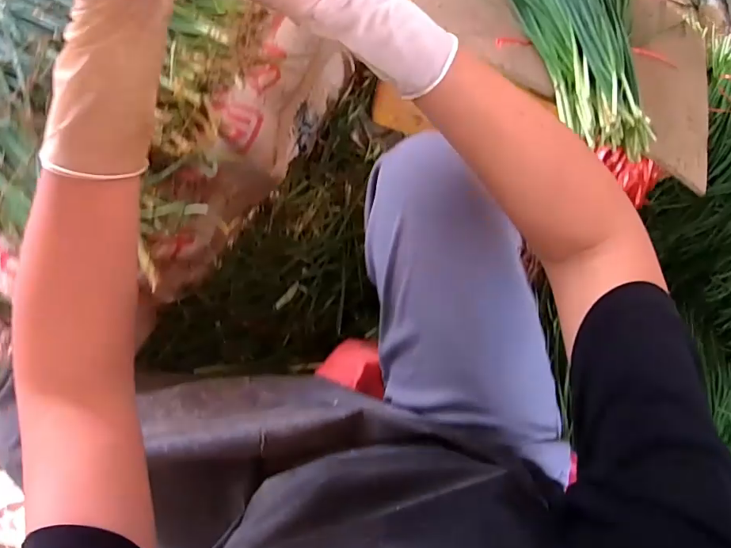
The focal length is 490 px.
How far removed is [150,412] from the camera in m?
0.469

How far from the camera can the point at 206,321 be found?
70.3cm

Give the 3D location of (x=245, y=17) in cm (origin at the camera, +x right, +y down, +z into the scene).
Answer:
(-12.3, -29.1, 48.4)

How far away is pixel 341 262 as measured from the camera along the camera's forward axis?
0.750 metres

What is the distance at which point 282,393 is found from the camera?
0.531m

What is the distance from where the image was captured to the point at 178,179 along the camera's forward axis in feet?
1.658

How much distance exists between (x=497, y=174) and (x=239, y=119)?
341 mm

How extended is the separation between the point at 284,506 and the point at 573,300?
26.2 centimetres

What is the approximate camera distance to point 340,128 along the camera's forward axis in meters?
0.869

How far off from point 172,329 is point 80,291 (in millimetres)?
473

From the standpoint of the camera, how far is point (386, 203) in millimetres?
421

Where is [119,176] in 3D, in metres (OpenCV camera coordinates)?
(-0.133, -0.053, 0.237)

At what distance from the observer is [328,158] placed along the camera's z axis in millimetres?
860

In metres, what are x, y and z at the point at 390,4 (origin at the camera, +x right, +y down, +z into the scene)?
(0.023, -0.156, 0.256)

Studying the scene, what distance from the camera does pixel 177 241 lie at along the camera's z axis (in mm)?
571

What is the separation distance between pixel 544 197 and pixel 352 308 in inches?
19.78
